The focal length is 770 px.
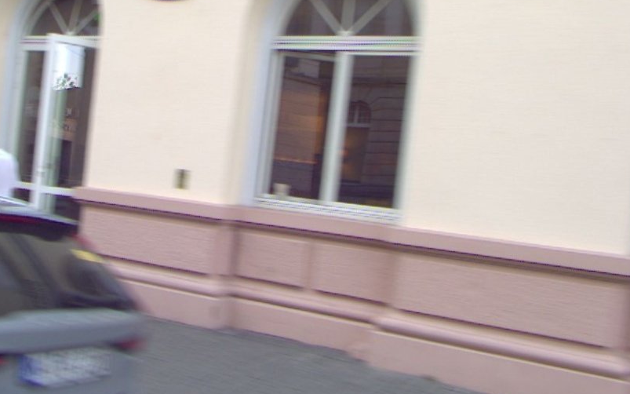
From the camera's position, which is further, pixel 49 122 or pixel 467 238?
pixel 49 122

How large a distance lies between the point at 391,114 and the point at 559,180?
809 cm

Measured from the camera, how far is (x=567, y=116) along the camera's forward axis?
21.6 ft

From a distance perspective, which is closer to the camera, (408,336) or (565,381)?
(565,381)

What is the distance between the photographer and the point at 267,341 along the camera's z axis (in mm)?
7300

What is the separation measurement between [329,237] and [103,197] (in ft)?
8.25

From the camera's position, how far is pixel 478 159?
22.3ft

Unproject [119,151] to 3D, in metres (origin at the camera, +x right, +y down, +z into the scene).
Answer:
(-2.11, -0.48, 8.16)

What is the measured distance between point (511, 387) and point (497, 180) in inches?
63.6

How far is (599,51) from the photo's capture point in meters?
6.50

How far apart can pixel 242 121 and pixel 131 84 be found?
1322mm

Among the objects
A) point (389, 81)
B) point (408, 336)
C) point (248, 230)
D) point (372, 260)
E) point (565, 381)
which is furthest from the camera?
point (389, 81)

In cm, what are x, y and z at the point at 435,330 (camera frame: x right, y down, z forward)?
(99, 108, 678)

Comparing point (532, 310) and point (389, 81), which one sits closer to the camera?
point (532, 310)

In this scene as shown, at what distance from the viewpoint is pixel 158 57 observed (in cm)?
805

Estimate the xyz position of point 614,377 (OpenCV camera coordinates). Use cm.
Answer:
(221, 131, 627)

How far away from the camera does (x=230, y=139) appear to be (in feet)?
25.4

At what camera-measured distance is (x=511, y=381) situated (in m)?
6.52

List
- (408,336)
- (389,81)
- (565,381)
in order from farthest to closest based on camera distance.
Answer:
(389,81)
(408,336)
(565,381)

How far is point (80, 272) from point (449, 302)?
4002mm

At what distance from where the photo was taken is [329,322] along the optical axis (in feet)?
24.3

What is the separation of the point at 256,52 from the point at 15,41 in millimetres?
3453

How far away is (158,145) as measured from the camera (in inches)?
315
